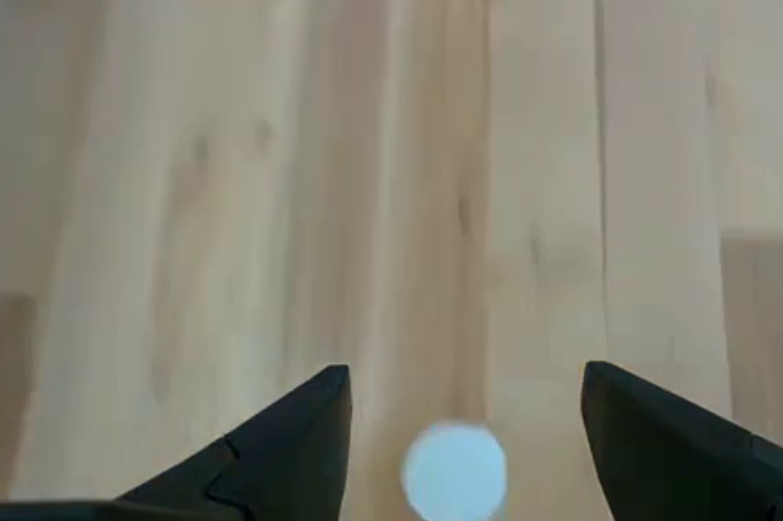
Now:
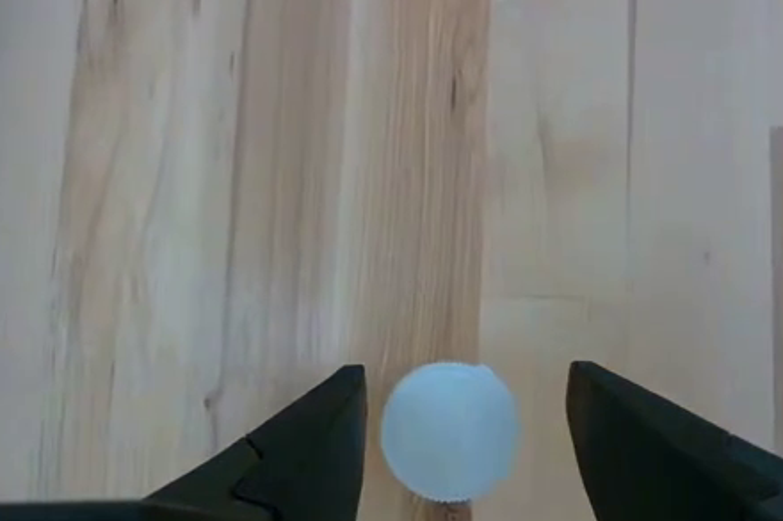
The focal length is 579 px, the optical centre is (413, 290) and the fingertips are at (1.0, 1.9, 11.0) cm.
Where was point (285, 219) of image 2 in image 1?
[329, 315]
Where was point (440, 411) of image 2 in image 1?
[450, 459]
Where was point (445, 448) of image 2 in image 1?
[454, 487]
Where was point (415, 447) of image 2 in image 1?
[432, 489]
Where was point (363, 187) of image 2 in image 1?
[391, 289]
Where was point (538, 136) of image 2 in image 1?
[529, 242]
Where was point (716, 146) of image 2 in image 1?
[676, 251]
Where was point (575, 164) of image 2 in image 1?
[561, 266]
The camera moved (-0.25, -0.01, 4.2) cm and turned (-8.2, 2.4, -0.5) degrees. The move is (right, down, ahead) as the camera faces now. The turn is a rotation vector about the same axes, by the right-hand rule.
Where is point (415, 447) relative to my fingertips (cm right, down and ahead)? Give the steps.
Same point in image 1: (432, 489)
Lens distortion: small
Corrected for the turn = (432, 489) rotated by (8.2, -2.4, 0.5) degrees = (406, 400)
Shift in y = 400 - 447 = -47 px
Pixels from centre = 400 - 290 = 110 px
Depth = (focal length × move down - pixels from centre × move ahead) / shift = (579 × (-0.01) - 110 × 4.2) / (-47) = (-5.79 - 462) / (-47) = -467.79 / (-47) = 10.0 cm
Right of the camera = (x - centre x) × depth / focal length = (415 - 413) × 10.0 / 579 = 0.0 cm
Down from the camera = (y - centre y) × depth / focal length = (447 - 290) × 10.0 / 579 = 2.7 cm
From the fingertips = (right, down, depth) - fingertips = (0.0, 2.7, 10.0) - (1.0, 1.9, 11.0) = (-1.0, 0.8, -1.0) cm
Between the fingers? yes
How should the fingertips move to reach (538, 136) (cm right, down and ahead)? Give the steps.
Same point in image 1: (529, 242)
Lens distortion: small
Corrected for the turn = (529, 242) rotated by (8.2, -2.4, 0.5) degrees = (507, 159)
Shift in x = 507 - 538 = -31 px
Pixels from centre = 507 - 413 = 94 px
Depth = (focal length × move right - pixels from centre × move ahead) / shift = (579 × (-0.25) - 94 × 4.2) / (-31) = (-144.75 - 394.8) / (-31) = -539.55 / (-31) = 17.4 cm
Right of the camera = (x - centre x) × depth / focal length = (538 - 413) × 17.4 / 579 = 3.8 cm
Down from the camera = (y - centre y) × depth / focal length = (136 - 290) × 17.4 / 579 = -4.6 cm
From the fingertips = (right, down, depth) - fingertips = (3.8, -4.6, 17.4) - (1.0, 1.9, 11.0) = (2.8, -6.5, 6.4) cm
Between the fingers? no
